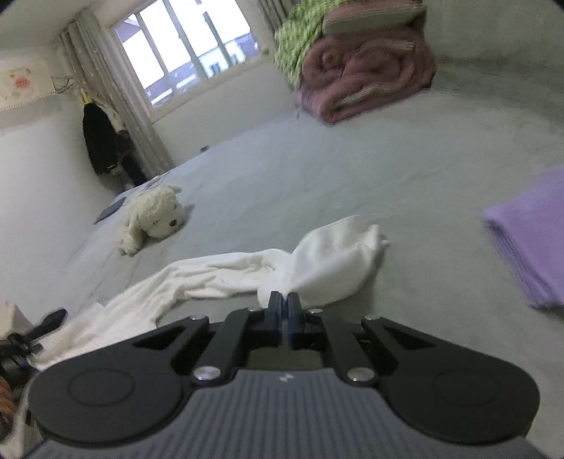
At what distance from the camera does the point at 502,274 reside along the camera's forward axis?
0.190 m

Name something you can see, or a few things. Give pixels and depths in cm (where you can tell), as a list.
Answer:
- bed [317, 170]: 55.4 cm
- folded purple cloth [529, 240]
- rolled pink quilt [367, 74]: 74.4 cm
- green patterned cloth [300, 39]: 79.2 cm
- white garment [317, 261]

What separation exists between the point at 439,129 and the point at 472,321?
464mm

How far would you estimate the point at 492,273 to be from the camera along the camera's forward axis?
0.198 m

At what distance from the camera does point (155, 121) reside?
229.8 centimetres

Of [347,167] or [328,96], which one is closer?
[347,167]

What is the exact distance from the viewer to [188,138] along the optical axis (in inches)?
95.75

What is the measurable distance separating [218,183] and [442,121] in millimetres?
656

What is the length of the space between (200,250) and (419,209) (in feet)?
1.261

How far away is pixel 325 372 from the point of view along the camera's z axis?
0.187 feet

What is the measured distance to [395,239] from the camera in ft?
0.977

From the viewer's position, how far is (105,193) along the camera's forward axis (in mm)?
2222

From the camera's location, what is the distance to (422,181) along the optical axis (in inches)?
14.29

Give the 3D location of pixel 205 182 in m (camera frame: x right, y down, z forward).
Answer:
(-0.279, -0.180, 0.871)

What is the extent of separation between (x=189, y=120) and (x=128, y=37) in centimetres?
130.9

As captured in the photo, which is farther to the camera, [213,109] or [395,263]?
[213,109]

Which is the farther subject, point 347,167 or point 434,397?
point 347,167

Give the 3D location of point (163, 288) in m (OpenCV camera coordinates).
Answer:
(-0.214, 0.095, 0.416)
